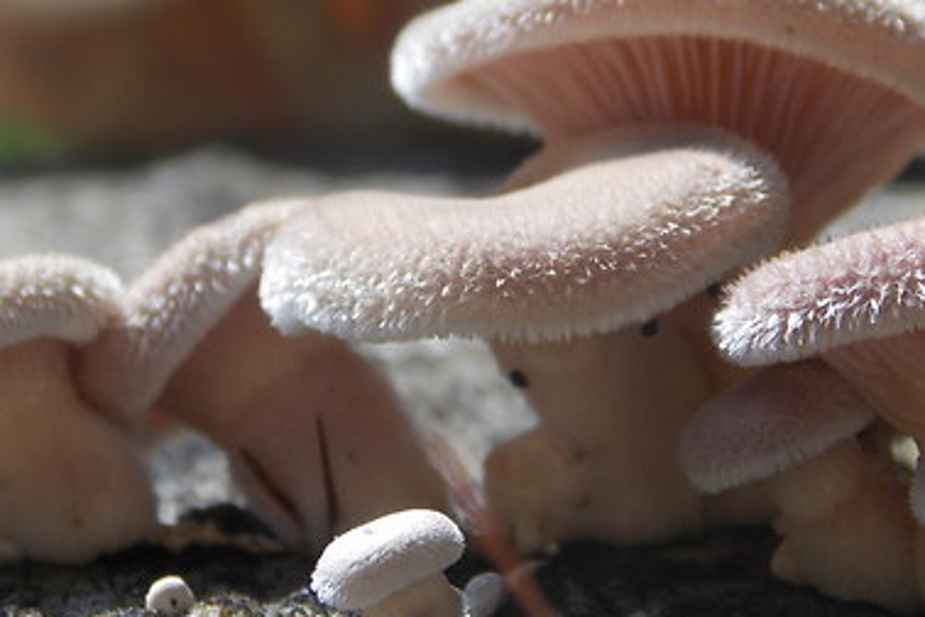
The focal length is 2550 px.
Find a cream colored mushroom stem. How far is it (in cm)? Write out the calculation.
Position in the image: (603, 434)
Edge pixels: (529, 552), (701, 297)
Apparent size = √((701 − 529)² + (552 − 297)²) = 308 px
Physical size ≈ 1.2 cm
Depth = focal length × physical size ÷ apparent size = 2550 × 1.2 ÷ 308 = 9.9 cm
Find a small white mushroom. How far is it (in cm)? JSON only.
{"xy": [404, 588], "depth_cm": 8.9}
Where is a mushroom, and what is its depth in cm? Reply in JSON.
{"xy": [720, 59], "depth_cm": 9.8}
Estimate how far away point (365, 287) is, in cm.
8.7
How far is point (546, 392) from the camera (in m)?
0.099
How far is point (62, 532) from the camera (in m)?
0.101
